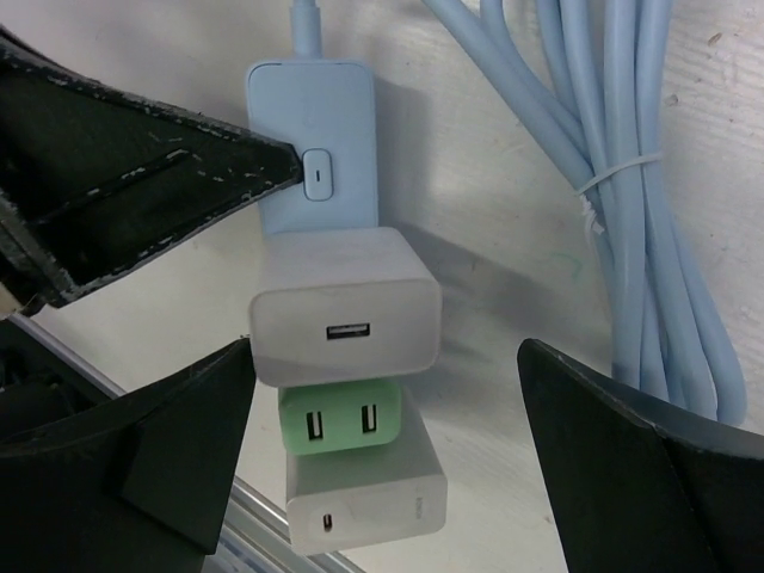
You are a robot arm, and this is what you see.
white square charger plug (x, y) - 346,320
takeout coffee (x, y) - Not visible
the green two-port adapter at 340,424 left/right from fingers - Left by 1.5 cm
